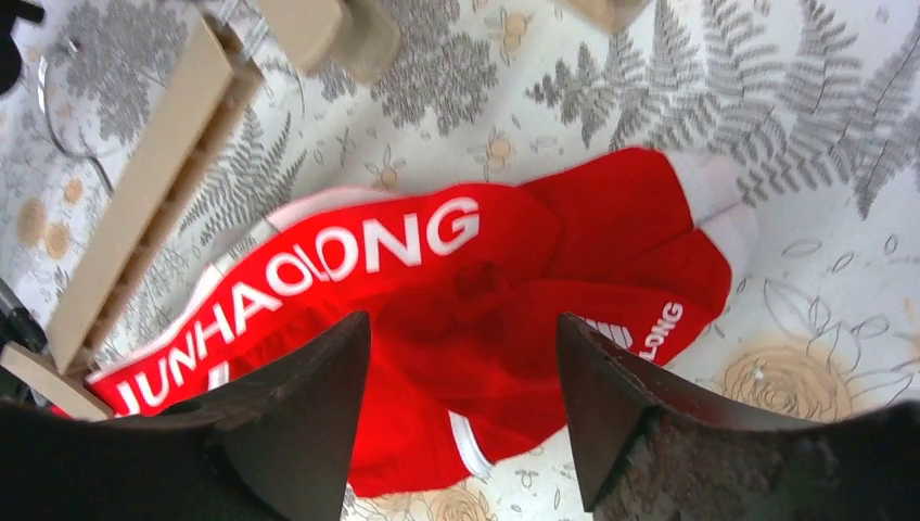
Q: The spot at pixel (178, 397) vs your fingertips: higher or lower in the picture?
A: lower
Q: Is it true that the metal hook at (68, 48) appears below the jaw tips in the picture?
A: no
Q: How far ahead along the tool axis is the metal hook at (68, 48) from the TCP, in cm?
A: ~28.1 cm
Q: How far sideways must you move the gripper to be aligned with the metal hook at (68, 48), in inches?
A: left by 12.2 in
